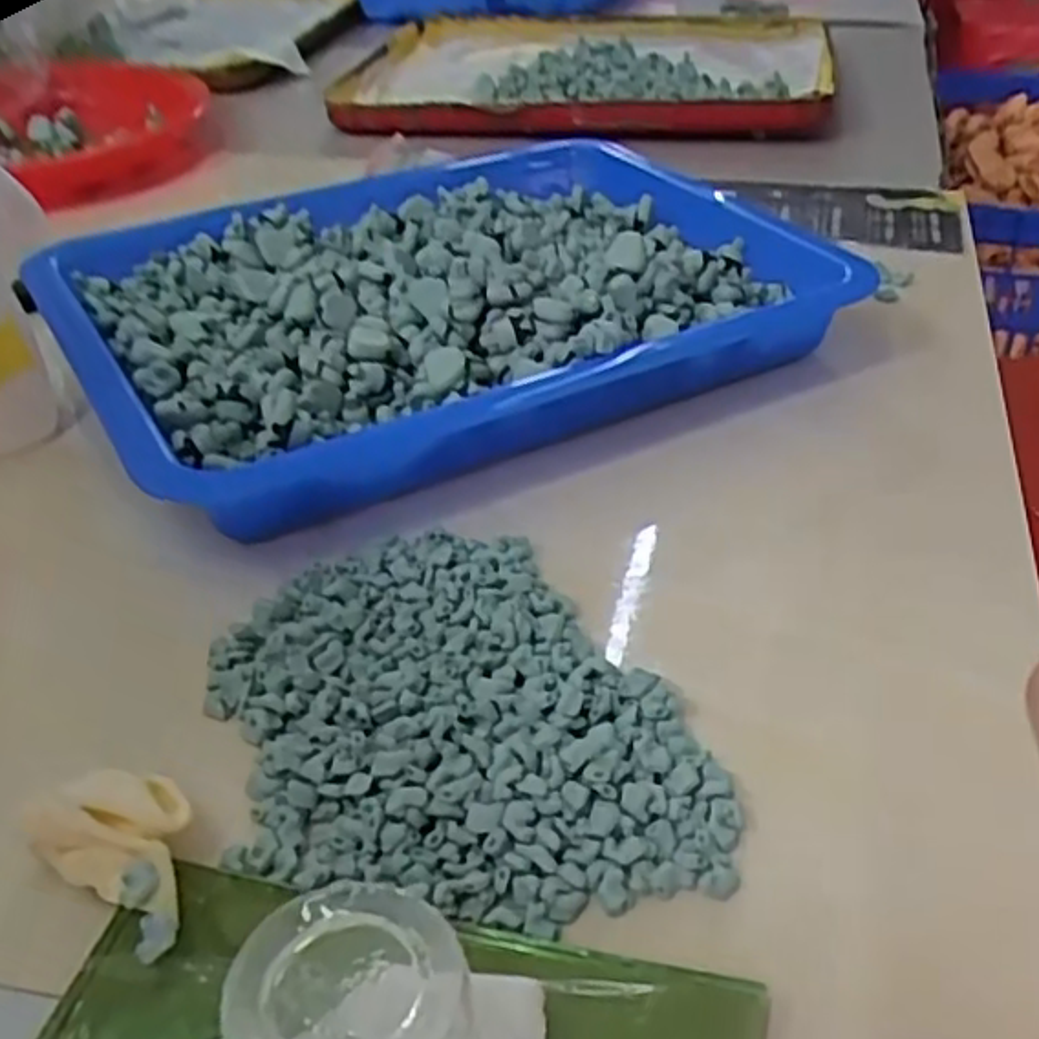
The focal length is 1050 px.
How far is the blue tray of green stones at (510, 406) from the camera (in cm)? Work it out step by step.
Endpoints: (103, 428), (864, 259)
Real size ≈ 23.6 cm
Size in pixels = √((864 - 103)² + (428 - 259)²) = 780 px
Depth = focal length × real size / size in pixels = 1050 × 23.6 / 780 = 31.8 cm
